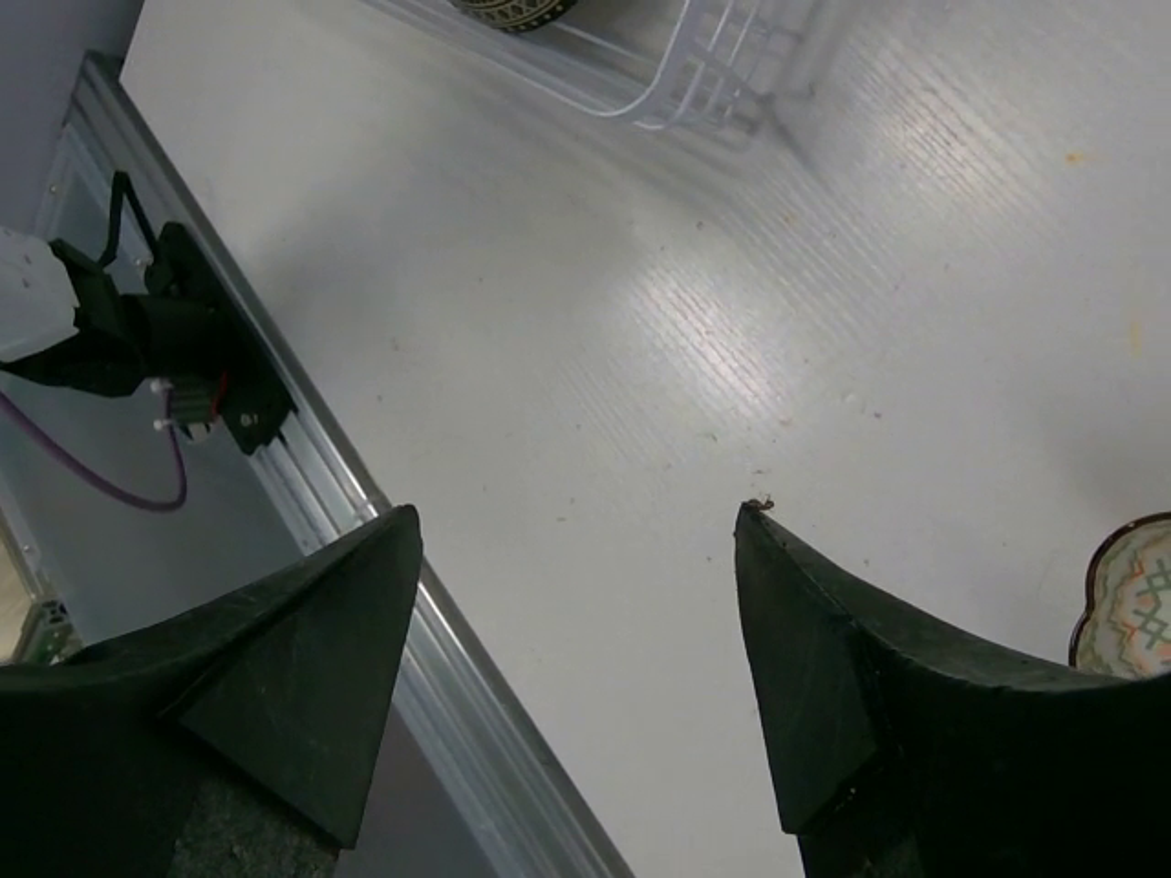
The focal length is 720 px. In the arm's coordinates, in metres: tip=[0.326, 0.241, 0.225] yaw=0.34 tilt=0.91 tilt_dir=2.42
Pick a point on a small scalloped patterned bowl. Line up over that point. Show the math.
Small scalloped patterned bowl: pixel (1124, 630)
Going straight down, the gripper lands at: (843, 429)
Offset right in the image ~ 0.109 m
Offset up in the image ~ -0.069 m
Image right, in the arm's axes = (cos(yaw), sin(yaw)) = (cos(0.34), sin(0.34)) = (0.943, 0.333)
Image up, in the arm's axes = (-sin(yaw), cos(yaw)) = (-0.333, 0.943)
Move = offset right * image right + offset up * image up = 0.109 * (0.943, 0.333) + (-0.069) * (-0.333, 0.943) = (0.126, -0.029) m
Target = tip + move = (0.326, 0.241) + (0.126, -0.029) = (0.452, 0.212) m
Distance to move = sqrt(0.126**2 + (-0.029)**2) = 0.129 m
Already lined up (within 0.02 m)? 0.129 >= 0.02, so no
